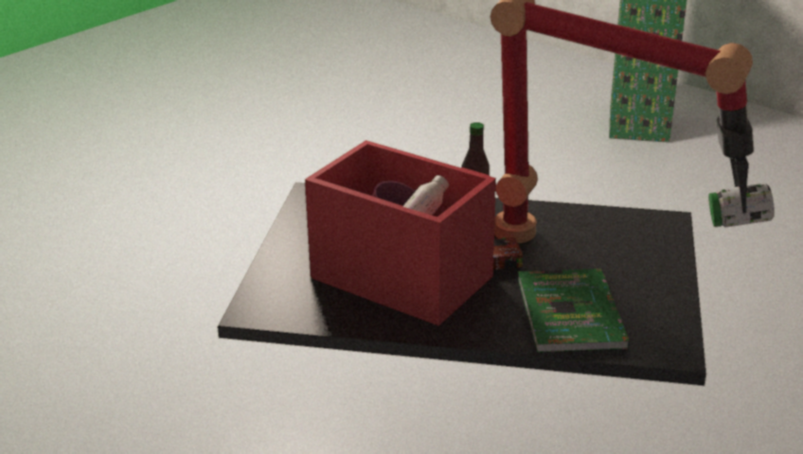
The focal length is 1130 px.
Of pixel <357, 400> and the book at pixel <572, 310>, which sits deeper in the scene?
pixel <357, 400>

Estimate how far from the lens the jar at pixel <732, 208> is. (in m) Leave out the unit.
2.10

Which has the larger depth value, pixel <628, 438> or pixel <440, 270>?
pixel <628, 438>

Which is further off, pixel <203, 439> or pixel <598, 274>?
pixel <203, 439>

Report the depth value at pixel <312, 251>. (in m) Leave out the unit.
2.20

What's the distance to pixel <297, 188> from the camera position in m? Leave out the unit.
2.56

